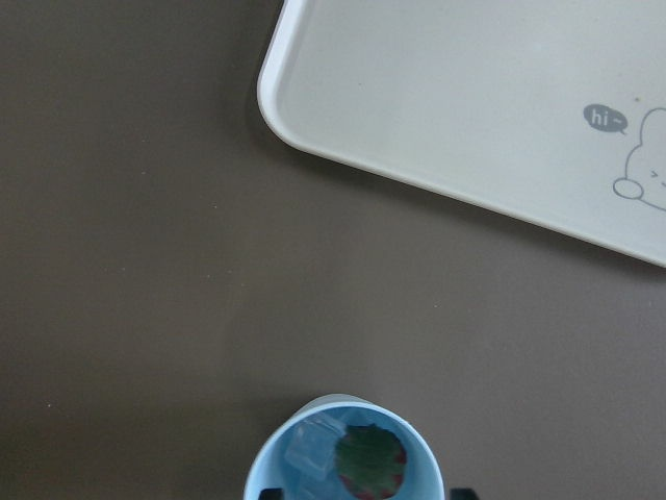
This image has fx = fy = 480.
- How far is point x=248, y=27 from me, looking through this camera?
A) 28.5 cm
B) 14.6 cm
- A)
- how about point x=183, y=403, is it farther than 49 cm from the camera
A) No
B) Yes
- A)
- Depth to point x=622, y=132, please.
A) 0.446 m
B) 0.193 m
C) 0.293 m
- C)
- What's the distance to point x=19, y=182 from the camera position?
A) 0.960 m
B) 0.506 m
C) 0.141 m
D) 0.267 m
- D)
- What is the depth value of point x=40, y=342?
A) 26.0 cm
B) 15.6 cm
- A)
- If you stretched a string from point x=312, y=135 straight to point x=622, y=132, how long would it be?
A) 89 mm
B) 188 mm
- B)
